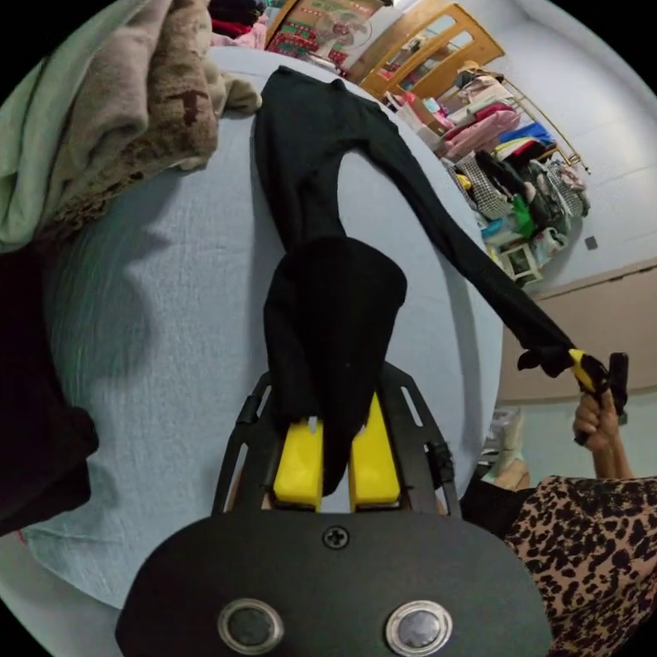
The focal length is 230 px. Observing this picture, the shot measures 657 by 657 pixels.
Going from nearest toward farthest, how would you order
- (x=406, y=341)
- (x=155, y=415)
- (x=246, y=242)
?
(x=155, y=415)
(x=246, y=242)
(x=406, y=341)

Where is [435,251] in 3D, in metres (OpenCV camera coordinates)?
(0.283, -0.212, 0.576)

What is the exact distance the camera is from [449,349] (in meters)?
0.508

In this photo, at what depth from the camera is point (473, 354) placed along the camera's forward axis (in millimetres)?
578

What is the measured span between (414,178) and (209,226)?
0.587 metres

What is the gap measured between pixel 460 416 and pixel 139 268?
67.8 centimetres

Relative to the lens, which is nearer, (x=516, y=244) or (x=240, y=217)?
(x=240, y=217)

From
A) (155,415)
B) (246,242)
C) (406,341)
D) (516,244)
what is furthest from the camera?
(516,244)

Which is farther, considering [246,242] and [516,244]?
[516,244]

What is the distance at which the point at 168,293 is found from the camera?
240 mm

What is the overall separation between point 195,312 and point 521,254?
2.984 meters

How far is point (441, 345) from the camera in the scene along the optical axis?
49.3cm

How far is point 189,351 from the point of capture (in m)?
0.240

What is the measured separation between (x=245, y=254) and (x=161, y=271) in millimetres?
113

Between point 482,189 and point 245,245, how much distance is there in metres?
2.239

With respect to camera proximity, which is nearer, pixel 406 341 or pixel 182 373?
pixel 182 373

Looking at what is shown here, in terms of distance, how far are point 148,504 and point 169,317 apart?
0.215 metres

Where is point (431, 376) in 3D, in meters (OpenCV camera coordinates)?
(0.216, 0.097, 0.450)

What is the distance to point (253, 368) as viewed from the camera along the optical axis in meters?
0.275

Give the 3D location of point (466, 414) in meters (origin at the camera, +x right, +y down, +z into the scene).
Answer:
(0.356, 0.213, 0.509)

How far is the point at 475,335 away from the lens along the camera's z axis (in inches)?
24.02

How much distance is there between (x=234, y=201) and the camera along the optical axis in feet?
1.024

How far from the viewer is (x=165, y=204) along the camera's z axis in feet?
0.838
